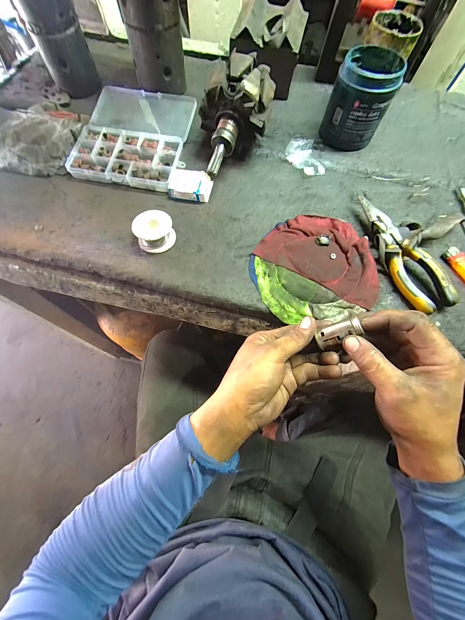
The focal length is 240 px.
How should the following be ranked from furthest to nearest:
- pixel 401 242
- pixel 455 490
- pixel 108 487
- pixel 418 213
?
1. pixel 418 213
2. pixel 401 242
3. pixel 108 487
4. pixel 455 490

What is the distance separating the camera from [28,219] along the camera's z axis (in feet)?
1.180

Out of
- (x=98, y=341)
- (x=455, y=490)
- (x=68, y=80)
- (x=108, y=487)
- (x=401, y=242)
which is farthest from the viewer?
(x=98, y=341)

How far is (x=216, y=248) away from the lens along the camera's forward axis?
347mm

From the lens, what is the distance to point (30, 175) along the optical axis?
38.4cm

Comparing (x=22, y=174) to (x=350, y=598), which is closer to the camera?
(x=350, y=598)

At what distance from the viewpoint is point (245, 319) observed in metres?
0.334

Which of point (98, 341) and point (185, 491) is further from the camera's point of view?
point (98, 341)

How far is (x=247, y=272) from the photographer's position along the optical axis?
0.330 m

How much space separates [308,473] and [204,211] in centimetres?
48.9

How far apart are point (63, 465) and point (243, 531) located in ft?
3.170

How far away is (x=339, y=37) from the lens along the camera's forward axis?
42.4 cm

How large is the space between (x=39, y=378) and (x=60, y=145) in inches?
41.97

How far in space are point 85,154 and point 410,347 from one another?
1.780 ft

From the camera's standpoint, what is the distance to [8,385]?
105.3cm

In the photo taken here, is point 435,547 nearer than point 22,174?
Yes

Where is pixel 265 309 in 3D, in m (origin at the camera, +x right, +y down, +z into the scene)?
(0.042, -0.001, 0.307)

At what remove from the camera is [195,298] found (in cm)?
32.5

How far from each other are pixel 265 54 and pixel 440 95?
15.16 inches

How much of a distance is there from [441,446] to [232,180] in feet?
1.369

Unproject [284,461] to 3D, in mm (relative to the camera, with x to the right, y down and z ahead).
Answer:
(97, 283, 441)

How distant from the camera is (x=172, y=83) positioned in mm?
433

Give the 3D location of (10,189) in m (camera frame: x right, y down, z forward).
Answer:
(-0.354, -0.192, 0.376)
